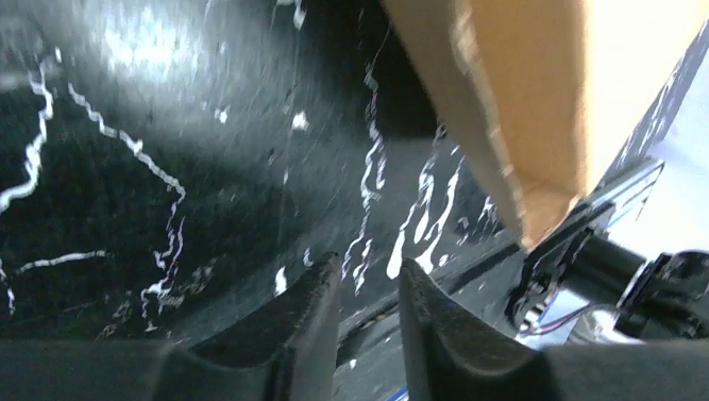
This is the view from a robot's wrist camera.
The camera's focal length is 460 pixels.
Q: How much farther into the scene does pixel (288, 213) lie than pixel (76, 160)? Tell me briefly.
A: Compared with pixel (76, 160), pixel (288, 213) is farther from the lens by 2.0 in.
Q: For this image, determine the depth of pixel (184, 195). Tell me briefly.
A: The camera sees pixel (184, 195) at a depth of 4.7 in.
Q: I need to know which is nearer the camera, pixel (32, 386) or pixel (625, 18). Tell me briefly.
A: Looking at pixel (32, 386) and pixel (625, 18), the camera sits closer to pixel (32, 386).
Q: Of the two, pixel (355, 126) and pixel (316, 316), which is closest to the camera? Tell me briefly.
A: The nearer to the camera, of pixel (355, 126) and pixel (316, 316), is pixel (316, 316).
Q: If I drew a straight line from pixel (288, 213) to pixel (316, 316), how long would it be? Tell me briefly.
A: The segment joining pixel (288, 213) and pixel (316, 316) has a length of 2.3 in.
